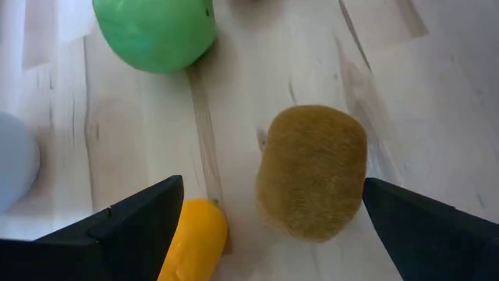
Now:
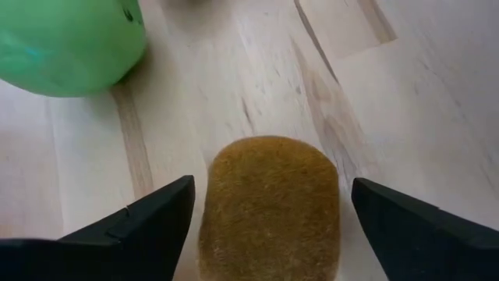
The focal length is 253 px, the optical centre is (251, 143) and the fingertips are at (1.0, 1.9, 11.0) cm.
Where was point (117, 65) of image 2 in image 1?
[195, 51]
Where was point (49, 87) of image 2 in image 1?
[151, 66]
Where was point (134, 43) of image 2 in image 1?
[208, 33]
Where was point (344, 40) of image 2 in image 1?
[380, 36]
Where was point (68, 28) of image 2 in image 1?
[169, 22]
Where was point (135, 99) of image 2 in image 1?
[203, 78]
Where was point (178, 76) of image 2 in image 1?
[238, 61]
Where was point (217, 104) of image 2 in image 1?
[268, 85]
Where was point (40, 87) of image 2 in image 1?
[144, 65]
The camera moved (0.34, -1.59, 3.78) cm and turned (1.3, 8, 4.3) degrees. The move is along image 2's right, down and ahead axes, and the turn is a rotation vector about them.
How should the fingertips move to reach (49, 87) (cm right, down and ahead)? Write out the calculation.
Same point in image 1: (151, 66)
Lens distortion: small
With the camera's turn undone = (151, 66) rotated by (-1.3, -8, -4.3) degrees = (103, 77)
Disparity in x = 103 - 49 = 54 px
Pixels from centre = 103 - 251 = -148 px
Depth = (focal length * move right - pixels from centre * move ahead) / disparity = (253 * 0.34 - (-148) * 3.78) / 54 = (86.02 - (-559.44)) / 54 = 645.46 / 54 = 12.0 cm
Right of the camera = (x - centre x) * depth / focal length = (49 - 251) * 12.0 / 253 = -9.6 cm
Down from the camera = (y - centre y) * depth / focal length = (87 - 143) * 12.0 / 253 = -2.7 cm
Offset = (right, down, depth) - fingertips = (-9.6, -2.7, 12.0) - (1.0, 1.9, 11.0) = (-10.6, -4.6, 1.0) cm
Between the fingers? no
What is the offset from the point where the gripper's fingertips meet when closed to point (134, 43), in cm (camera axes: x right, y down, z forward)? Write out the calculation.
Same point in image 1: (208, 33)
Lens distortion: small
With the camera's turn undone = (208, 33) rotated by (-1.3, -8, -4.3) degrees = (163, 41)
Disparity in x = 163 - 134 = 29 px
Pixels from centre = 163 - 251 = -88 px
Depth = (focal length * move right - pixels from centre * move ahead) / disparity = (253 * 0.34 - (-88) * 3.78) / 29 = (86.02 - (-332.64)) / 29 = 418.66 / 29 = 14.4 cm
Right of the camera = (x - centre x) * depth / focal length = (134 - 251) * 14.4 / 253 = -6.7 cm
Down from the camera = (y - centre y) * depth / focal length = (43 - 143) * 14.4 / 253 = -5.7 cm
Offset = (right, down, depth) - fingertips = (-6.7, -5.7, 14.4) - (1.0, 1.9, 11.0) = (-7.7, -7.6, 3.4) cm
Between the fingers? no
